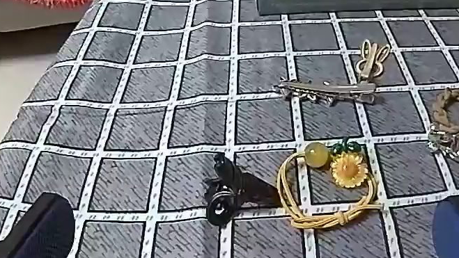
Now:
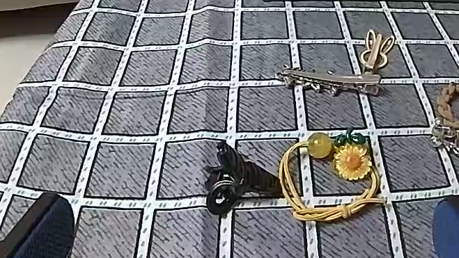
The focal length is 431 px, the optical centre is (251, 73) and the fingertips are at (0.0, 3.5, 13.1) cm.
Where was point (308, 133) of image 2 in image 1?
[305, 143]
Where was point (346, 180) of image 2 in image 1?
[343, 188]
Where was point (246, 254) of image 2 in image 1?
out of view
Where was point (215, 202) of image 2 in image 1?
[215, 213]
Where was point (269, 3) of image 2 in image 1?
[266, 17]
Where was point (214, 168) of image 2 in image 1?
[213, 180]
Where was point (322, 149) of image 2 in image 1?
[319, 158]
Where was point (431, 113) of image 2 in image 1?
[427, 119]
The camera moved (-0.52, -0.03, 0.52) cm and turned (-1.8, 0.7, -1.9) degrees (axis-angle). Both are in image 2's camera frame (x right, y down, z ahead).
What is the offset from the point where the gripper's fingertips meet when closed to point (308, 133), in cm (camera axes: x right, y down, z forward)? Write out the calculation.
Same point in image 1: (305, 143)
Lens distortion: small
Corrected for the turn = (305, 143) rotated by (1.8, -0.7, 1.9) degrees = (297, 131)
Disparity in x = 297 - 308 = -11 px
Pixels from centre = 297 - 251 = 46 px
Depth = (focal length × move right - pixels from centre × move ahead) / disparity = (431 × (-0.52) - 46 × 0.52) / (-11) = (-224.12 - 23.92) / (-11) = -248.04 / (-11) = 22.5 cm
Right of the camera = (x - centre x) × depth / focal length = (308 - 251) × 22.5 / 431 = 3.0 cm
Down from the camera = (y - centre y) × depth / focal length = (133 - 73) × 22.5 / 431 = 3.1 cm
From the fingertips = (right, down, depth) - fingertips = (3.0, 3.1, 22.5) - (0.0, 3.5, 13.1) = (3.0, -0.4, 9.4) cm
If I closed now, would that point be between the fingertips? no
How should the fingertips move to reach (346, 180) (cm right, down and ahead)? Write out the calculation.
Same point in image 1: (343, 188)
Lens distortion: small
Corrected for the turn = (343, 188) rotated by (1.8, -0.7, 1.9) degrees = (333, 176)
Disparity in x = 333 - 346 = -13 px
Pixels from centre = 333 - 251 = 82 px
Depth = (focal length × move right - pixels from centre × move ahead) / disparity = (431 × (-0.52) - 82 × 0.52) / (-13) = (-224.12 - 42.64) / (-13) = -266.76 / (-13) = 20.5 cm
Right of the camera ≈ 4.7 cm
Down from the camera ≈ 5.3 cm
From the fingertips = (right, down, depth) - fingertips = (4.7, 5.3, 20.5) - (0.0, 3.5, 13.1) = (4.7, 1.8, 7.4) cm
If I closed now, would that point be between the fingertips? no
